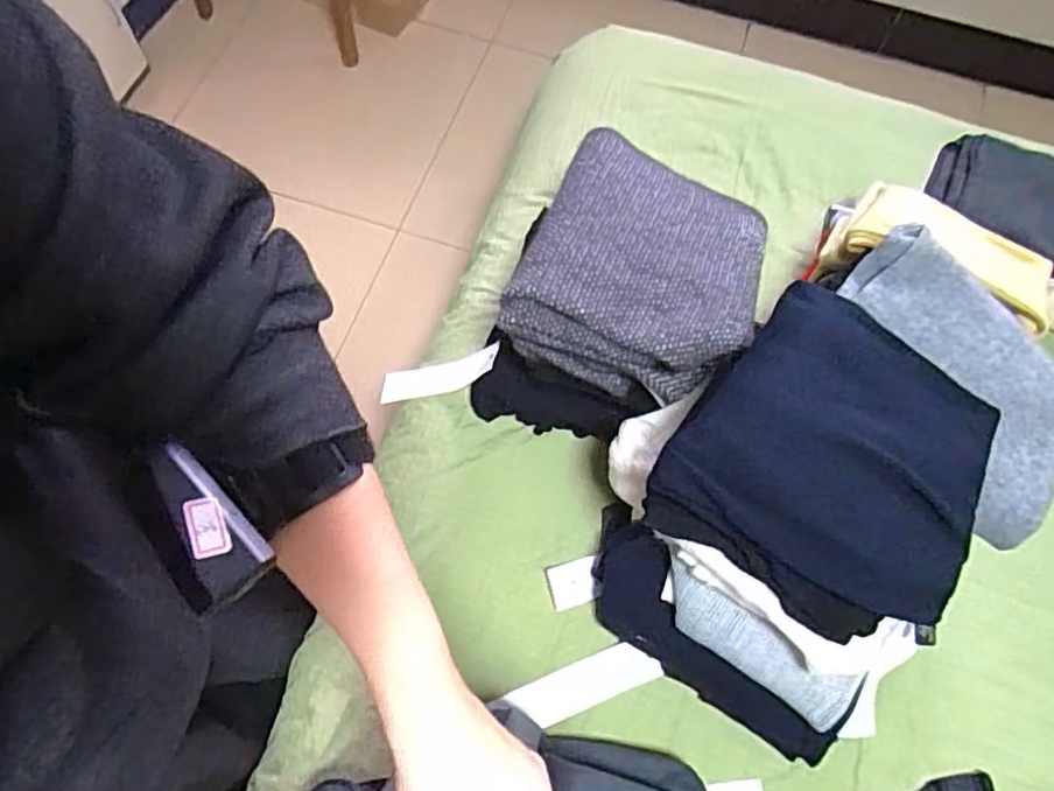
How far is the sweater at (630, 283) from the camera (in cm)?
77.6
